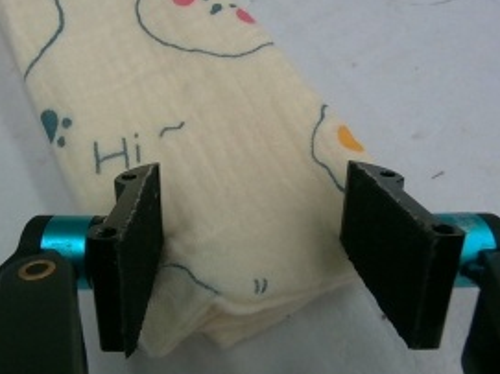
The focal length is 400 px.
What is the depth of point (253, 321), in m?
0.087
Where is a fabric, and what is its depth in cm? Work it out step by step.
Location: (165, 83)
Opposite edges: (63, 169), (290, 67)
Span in pixels = √((290 - 63)² + (169 - 67)²) = 249 px
Real span ≈ 7.4 cm
Distance from the camera = focal length · real span / span in pixels = 400 · 7.4 / 249 = 11.9 cm
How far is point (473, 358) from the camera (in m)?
0.065
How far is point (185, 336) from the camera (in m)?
0.087
